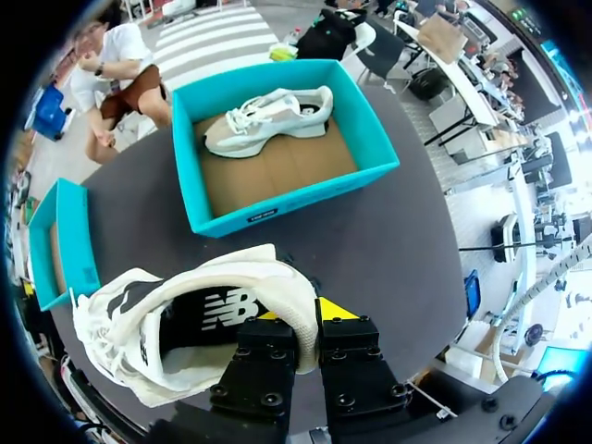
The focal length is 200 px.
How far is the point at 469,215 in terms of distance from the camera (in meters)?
1.68

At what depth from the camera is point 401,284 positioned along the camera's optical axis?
462 mm

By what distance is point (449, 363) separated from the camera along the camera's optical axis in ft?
3.77

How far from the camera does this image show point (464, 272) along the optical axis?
5.159 ft

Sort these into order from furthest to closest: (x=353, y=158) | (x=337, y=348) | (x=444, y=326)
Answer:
(x=444, y=326) → (x=353, y=158) → (x=337, y=348)

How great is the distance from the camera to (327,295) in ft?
1.36

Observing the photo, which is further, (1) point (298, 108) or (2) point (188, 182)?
(1) point (298, 108)

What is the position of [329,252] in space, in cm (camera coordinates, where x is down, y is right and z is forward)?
(5.6, 4.6, 42.6)

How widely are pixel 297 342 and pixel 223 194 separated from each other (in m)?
0.37

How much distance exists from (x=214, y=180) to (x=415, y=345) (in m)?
0.72

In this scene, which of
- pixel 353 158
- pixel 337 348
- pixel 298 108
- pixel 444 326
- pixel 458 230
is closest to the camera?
pixel 337 348

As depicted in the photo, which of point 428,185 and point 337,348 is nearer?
point 337,348

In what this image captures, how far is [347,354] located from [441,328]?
678 millimetres

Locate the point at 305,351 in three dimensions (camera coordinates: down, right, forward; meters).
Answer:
(0.061, -0.002, 0.083)

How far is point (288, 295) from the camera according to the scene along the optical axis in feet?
0.29

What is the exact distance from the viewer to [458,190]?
55.45 inches

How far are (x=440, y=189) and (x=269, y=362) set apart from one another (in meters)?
0.69

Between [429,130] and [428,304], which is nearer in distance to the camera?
[428,304]

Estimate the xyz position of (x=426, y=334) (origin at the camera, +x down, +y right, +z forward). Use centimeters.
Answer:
(34.3, 37.9, 47.2)

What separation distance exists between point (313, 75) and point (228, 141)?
265 mm

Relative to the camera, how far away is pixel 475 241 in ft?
5.52

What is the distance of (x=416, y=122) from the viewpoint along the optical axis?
5.272ft

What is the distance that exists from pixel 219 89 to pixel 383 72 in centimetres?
118.1
